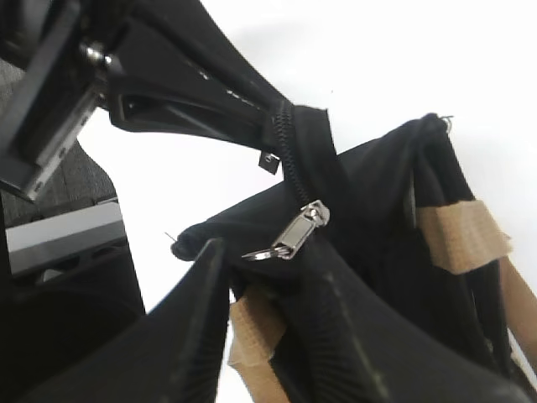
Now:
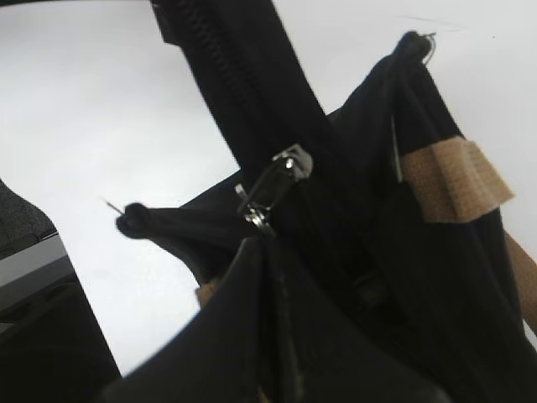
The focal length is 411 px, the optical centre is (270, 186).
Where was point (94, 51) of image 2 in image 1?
hidden
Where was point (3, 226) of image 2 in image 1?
[66, 186]
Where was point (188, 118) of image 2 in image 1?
hidden
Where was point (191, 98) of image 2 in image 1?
hidden
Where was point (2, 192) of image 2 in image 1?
[70, 156]
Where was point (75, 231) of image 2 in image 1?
[131, 199]
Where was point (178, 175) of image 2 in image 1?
[223, 166]
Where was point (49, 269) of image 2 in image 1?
[99, 231]
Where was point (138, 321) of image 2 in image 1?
[169, 284]
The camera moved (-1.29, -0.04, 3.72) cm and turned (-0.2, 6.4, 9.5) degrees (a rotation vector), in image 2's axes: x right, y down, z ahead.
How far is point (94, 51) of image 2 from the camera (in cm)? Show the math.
In image 1: hidden, so can't triangulate
Depth ≈ 32.9 cm
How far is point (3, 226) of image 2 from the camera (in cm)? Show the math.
In image 1: (66, 186)
Lens distortion: small
Without the rotation = (66, 186) rotated by (0.2, -6.4, -9.5) degrees = (8, 224)
Parallax in x = 8 - 3 = 5 px, too small to triangulate
Depth ≈ 103.1 cm
